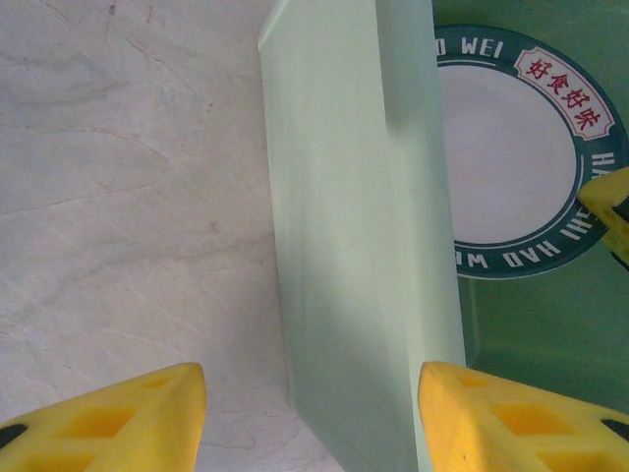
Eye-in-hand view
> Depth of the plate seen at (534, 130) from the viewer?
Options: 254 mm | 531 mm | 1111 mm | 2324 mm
254 mm
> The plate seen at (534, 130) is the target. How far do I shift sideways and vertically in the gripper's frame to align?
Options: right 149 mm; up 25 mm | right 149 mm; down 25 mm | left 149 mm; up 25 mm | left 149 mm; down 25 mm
right 149 mm; up 25 mm
